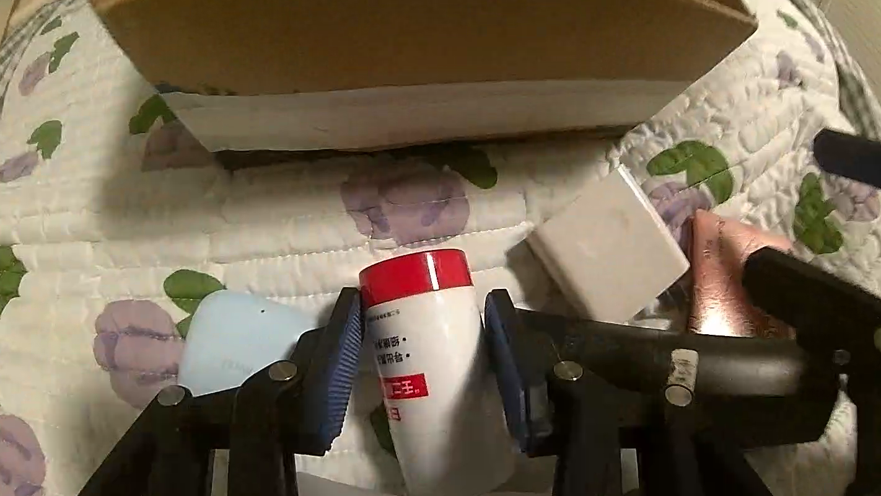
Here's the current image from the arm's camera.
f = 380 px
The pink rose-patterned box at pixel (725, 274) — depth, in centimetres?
12.1
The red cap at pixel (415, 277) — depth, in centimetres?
10.5
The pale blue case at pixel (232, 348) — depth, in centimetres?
9.8
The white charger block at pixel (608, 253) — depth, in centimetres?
12.8
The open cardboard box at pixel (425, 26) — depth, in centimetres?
8.8
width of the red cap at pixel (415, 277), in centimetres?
1.2
